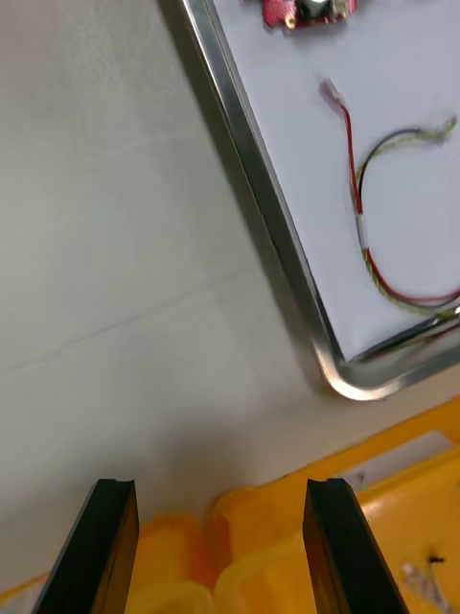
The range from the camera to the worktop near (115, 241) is 23.3 cm.
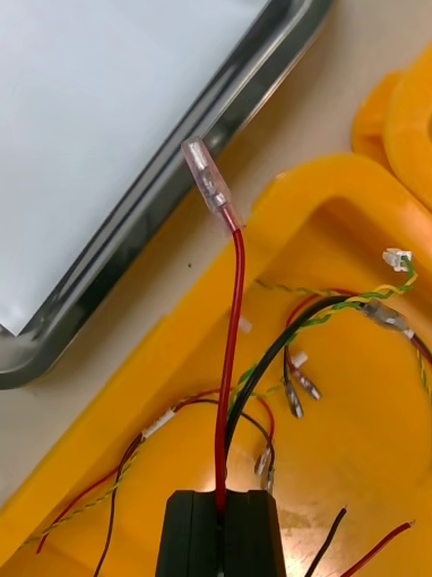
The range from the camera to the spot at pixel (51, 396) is 25.5 cm.
